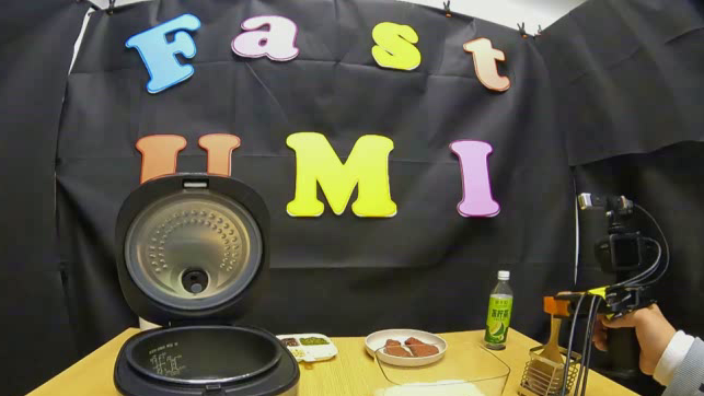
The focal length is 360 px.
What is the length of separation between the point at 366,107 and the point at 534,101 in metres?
0.742

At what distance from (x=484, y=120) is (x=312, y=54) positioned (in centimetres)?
67.1

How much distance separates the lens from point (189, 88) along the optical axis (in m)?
1.015

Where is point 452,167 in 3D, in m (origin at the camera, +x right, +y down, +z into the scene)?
(0.353, -0.127, 1.186)

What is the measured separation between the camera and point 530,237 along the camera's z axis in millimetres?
1181

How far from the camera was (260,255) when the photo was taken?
1.612 ft

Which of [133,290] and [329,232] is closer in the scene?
[133,290]

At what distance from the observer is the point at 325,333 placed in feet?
3.333

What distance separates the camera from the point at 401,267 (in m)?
1.102

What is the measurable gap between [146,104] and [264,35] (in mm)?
491

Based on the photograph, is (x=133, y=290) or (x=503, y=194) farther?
(x=503, y=194)

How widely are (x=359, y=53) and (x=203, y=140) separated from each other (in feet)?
2.138

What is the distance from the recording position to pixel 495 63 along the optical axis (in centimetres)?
129.3

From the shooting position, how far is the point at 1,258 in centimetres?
55.8

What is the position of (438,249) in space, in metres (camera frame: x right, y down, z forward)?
(0.292, 0.186, 1.128)

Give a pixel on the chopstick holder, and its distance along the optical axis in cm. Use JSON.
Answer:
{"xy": [550, 377], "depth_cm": 46.5}

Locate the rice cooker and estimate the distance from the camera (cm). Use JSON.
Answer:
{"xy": [206, 395], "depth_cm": 27.7}

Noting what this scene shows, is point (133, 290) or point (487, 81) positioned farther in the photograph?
point (487, 81)

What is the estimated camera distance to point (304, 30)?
1.141 meters
